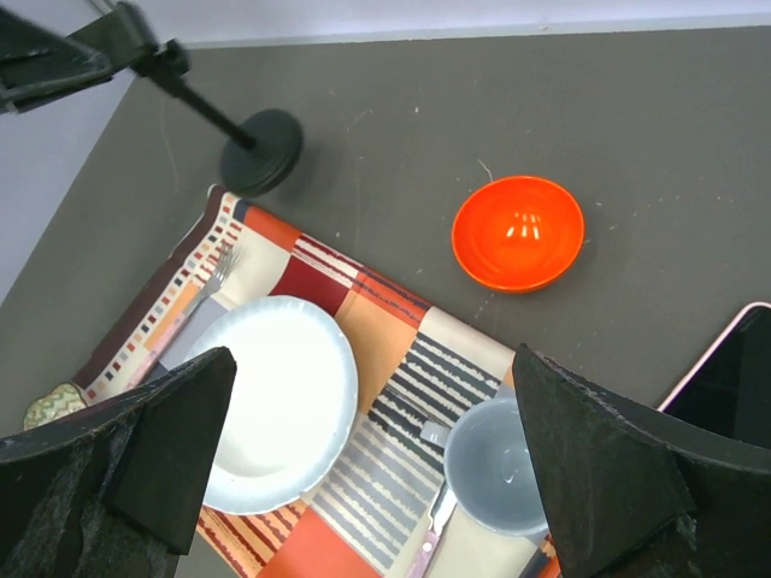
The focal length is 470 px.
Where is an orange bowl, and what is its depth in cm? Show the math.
Location: (518, 229)
Edges: (452, 234), (583, 234)
Apparent size = 583 - 452 = 131 px
Physical size ≈ 11.3 cm
Distance from the camera = focal length * physical size / apparent size = 470 * 11.3 / 131 = 40.5 cm
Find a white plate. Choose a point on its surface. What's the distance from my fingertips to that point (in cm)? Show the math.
Where the fingertips would meet: at (373, 357), depth ≈ 14.9 cm
White plate: at (295, 388), depth ≈ 47.4 cm
Ahead = object depth - fingertip depth = 47.4 - 14.9 = 32.5 cm
Right of the fingertips ≈ -8.6 cm
Down from the fingertips ≈ 7.5 cm
Distance = sqrt(ahead^2 + right^2 + down^2) = sqrt(32.5^2 + (-8.6)^2 + 7.5^2) = 34.4 cm
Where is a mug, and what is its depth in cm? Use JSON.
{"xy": [488, 466], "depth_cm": 35.6}
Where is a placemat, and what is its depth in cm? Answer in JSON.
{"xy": [424, 364], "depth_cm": 44.7}
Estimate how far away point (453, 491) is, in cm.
31.0
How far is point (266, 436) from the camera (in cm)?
46.4
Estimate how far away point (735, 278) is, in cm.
39.3
